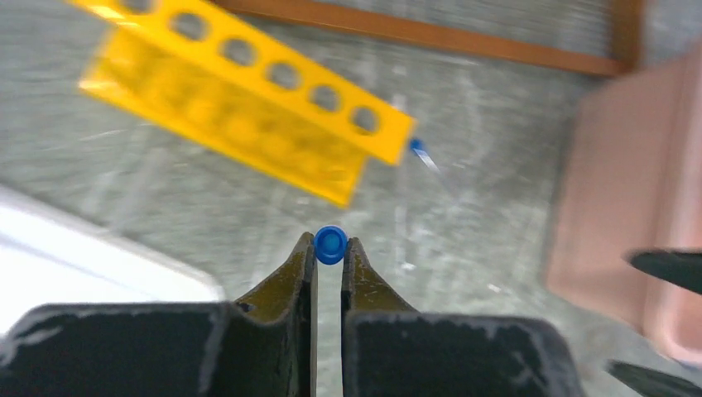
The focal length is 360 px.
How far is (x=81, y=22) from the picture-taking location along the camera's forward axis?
278 millimetres

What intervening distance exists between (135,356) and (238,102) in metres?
0.296

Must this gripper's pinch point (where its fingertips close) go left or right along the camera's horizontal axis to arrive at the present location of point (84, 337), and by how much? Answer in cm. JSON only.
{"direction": "left", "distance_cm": 1.9}

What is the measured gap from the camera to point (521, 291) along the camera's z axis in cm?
41.5

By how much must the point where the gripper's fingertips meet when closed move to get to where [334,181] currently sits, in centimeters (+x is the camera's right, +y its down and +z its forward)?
(-0.8, -3.5, 18.0)

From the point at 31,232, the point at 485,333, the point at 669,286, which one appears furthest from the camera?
the point at 669,286

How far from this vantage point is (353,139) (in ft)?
0.830

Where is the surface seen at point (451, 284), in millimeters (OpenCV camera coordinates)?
(110, 90, 386)

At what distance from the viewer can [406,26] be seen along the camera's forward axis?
1.115 ft

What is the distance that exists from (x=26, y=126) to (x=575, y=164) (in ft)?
1.729

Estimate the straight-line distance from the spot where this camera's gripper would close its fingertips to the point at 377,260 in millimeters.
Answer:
216

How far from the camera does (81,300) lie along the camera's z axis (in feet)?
0.880

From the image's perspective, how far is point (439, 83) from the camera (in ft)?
1.240

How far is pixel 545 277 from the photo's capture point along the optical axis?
0.418 m

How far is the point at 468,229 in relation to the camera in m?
0.391

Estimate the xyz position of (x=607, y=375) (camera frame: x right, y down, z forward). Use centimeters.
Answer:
(33.5, 22.8, 46.0)

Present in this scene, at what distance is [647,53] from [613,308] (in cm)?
37.3

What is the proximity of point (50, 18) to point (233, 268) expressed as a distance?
0.241 metres

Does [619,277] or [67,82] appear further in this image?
[619,277]

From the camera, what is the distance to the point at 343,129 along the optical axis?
251 mm

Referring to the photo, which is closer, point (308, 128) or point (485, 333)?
point (485, 333)

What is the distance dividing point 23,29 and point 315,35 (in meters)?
0.226

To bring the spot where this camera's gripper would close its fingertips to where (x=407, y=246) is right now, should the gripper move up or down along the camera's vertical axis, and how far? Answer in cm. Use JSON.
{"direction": "down", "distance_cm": 3.0}

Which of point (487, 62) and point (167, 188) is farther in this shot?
point (487, 62)

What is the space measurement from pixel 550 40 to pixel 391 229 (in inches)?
11.87

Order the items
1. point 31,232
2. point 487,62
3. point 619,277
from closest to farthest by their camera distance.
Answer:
point 31,232
point 619,277
point 487,62

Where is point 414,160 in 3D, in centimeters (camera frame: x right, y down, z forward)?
(6.6, -4.1, 37.0)
